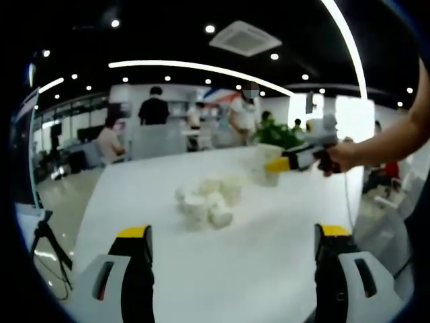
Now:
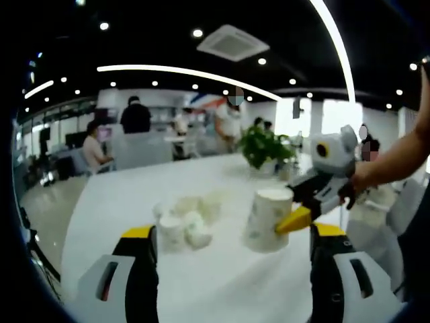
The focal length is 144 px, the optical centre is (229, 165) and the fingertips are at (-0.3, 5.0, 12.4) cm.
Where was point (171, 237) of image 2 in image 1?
[195, 215]
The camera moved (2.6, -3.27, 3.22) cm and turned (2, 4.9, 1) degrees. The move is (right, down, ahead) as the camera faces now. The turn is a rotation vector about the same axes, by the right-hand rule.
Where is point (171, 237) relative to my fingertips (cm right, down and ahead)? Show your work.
Same point in image 1: (195, 215)
Lens distortion: too large to triangulate
Depth by eye ~ 28.9 cm
Right of the camera ~ -13.7 cm
Down from the camera ~ 17.1 cm
Offset = (right, down, depth) - fingertips = (-13.7, 17.1, 28.9) - (-0.3, 5.0, 12.4) = (-13.4, 12.1, 16.5) cm
Would the fingertips close on that exact spot? no
